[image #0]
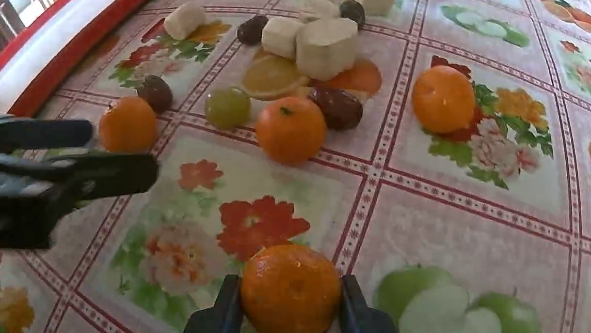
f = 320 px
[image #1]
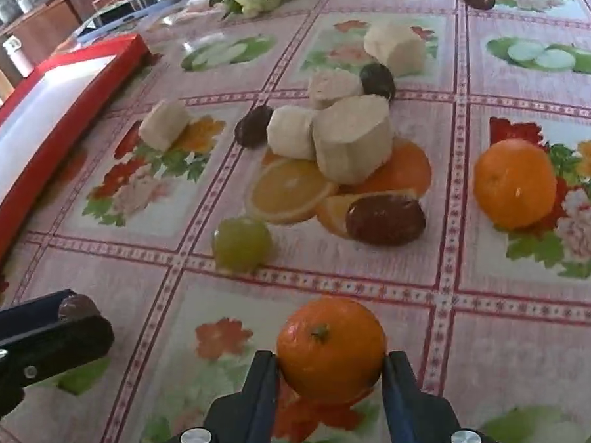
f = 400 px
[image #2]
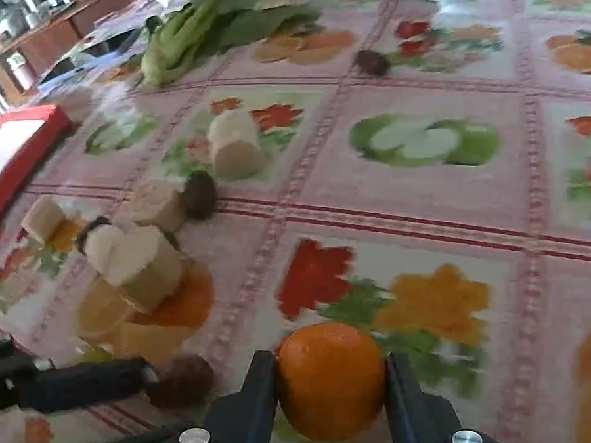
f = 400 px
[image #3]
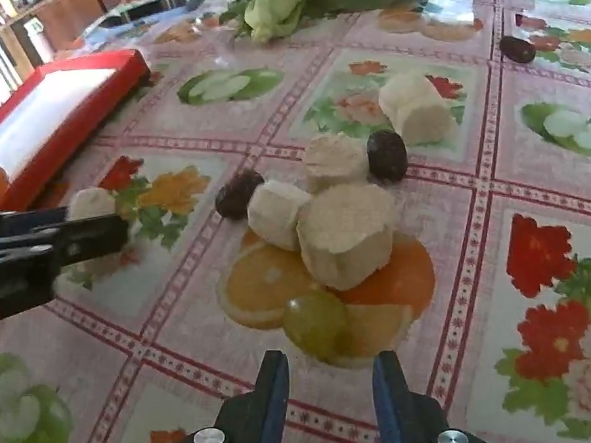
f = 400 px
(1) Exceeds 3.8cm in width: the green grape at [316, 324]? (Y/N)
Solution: N.
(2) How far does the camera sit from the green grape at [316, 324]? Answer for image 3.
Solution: About 14.1cm.
